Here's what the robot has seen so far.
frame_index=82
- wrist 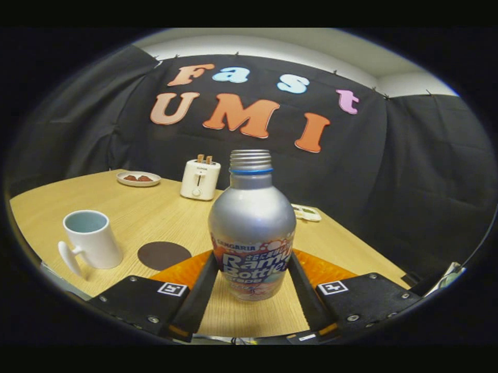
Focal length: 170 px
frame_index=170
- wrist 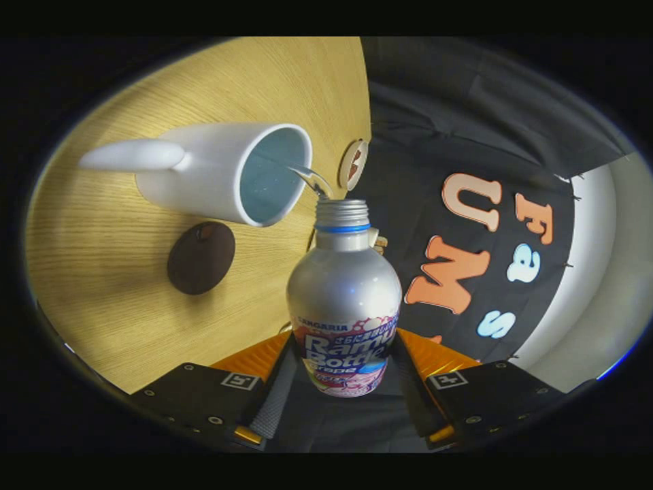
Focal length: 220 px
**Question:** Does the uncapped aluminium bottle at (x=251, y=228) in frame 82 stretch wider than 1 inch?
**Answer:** yes

